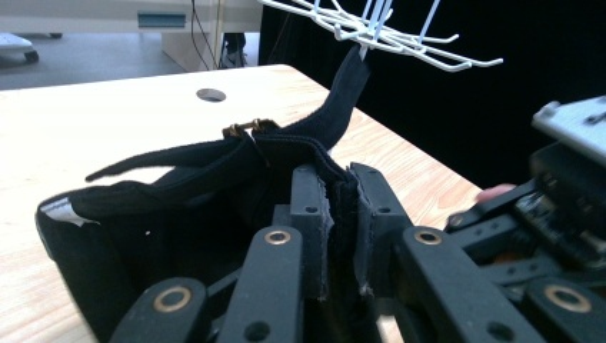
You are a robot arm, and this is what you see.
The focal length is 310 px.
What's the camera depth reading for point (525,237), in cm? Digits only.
16.4

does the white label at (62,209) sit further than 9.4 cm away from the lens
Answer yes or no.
Yes.

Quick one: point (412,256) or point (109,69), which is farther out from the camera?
point (109,69)

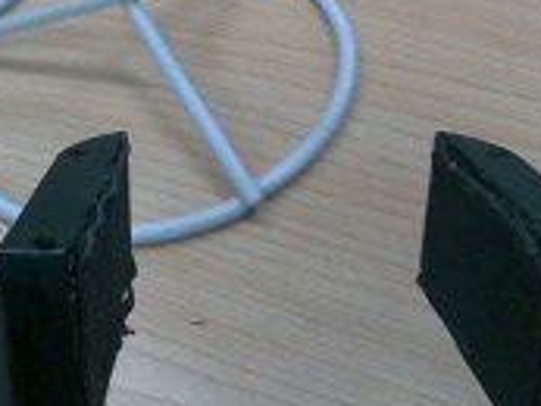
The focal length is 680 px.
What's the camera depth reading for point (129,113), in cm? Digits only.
20.8

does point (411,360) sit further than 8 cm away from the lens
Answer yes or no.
Yes.

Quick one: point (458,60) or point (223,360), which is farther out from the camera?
point (458,60)

